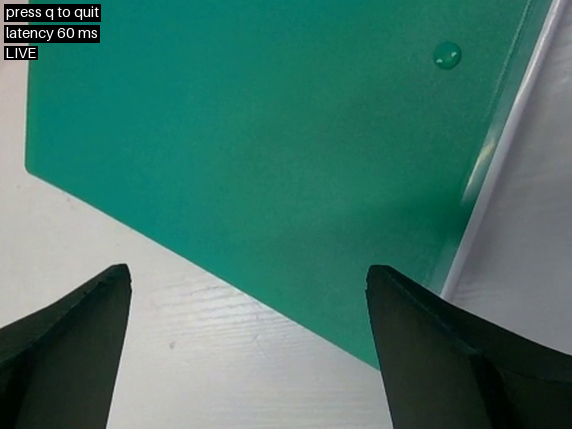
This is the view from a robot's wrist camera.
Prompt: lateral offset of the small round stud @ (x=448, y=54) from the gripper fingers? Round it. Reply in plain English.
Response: It comes to 6cm to the right.

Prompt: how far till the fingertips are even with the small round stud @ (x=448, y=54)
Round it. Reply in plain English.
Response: Roughly 6cm.

